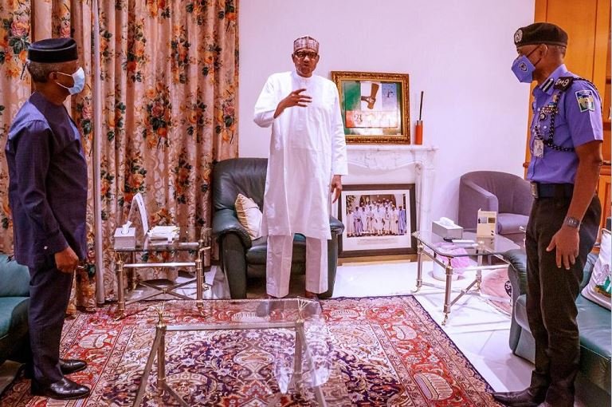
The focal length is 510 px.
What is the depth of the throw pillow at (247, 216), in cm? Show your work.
Edges: (238, 193), (260, 237)
Real size ~ 35.0 cm
Apparent size = sqrt((260 - 238)**2 + (237 - 193)**2) = 49 px
Depth = focal length * real size / apparent size = 510 * 35.0 / 49 = 364.3 cm
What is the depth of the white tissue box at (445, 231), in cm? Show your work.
Edges: (431, 228), (462, 234)
Real size ~ 21.3 cm
Apparent size = sqrt((462 - 431)**2 + (234 - 228)**2) = 32 px
Depth = focal length * real size / apparent size = 510 * 21.3 / 32 = 339.5 cm
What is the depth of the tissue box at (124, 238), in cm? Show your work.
Edges: (120, 226), (120, 249)
Real size ~ 13.7 cm
Apparent size = 249 - 226 = 23 px
Depth = focal length * real size / apparent size = 510 * 13.7 / 23 = 303.8 cm
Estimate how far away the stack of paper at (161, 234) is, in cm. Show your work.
Edges: (147, 233), (179, 233)
Real size ~ 19.8 cm
Apparent size = 179 - 147 = 32 px
Depth = focal length * real size / apparent size = 510 * 19.8 / 32 = 315.6 cm
